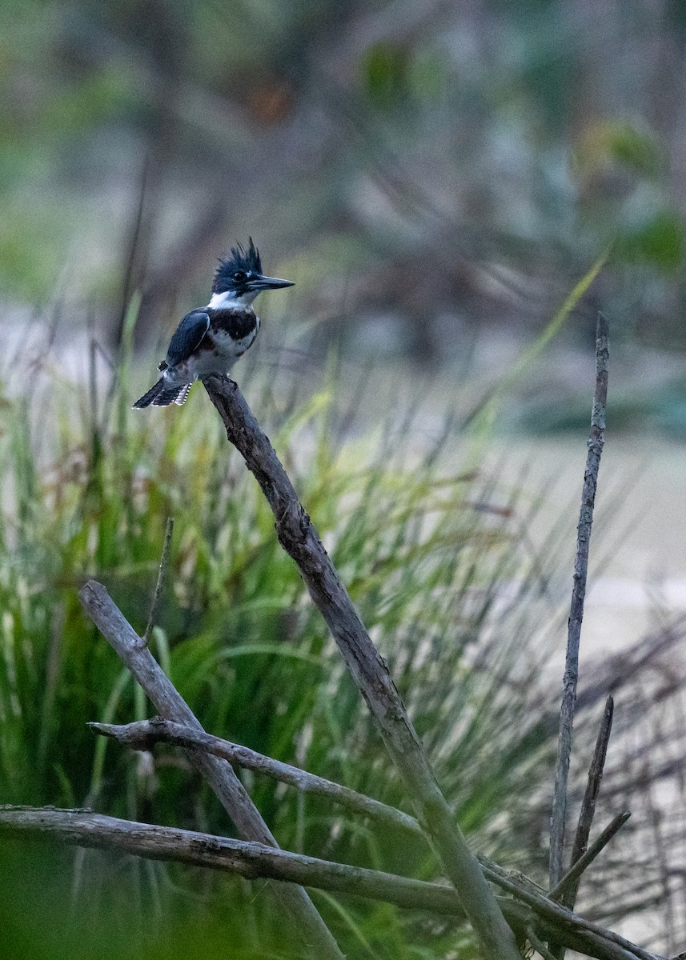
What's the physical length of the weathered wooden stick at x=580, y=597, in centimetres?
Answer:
72.8 centimetres.
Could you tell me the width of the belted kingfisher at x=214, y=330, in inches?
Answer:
That'd be about 3.5 inches.
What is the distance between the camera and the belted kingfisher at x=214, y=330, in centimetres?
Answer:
246.8 centimetres or so.
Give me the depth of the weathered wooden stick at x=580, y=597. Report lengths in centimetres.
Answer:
238.8 centimetres.
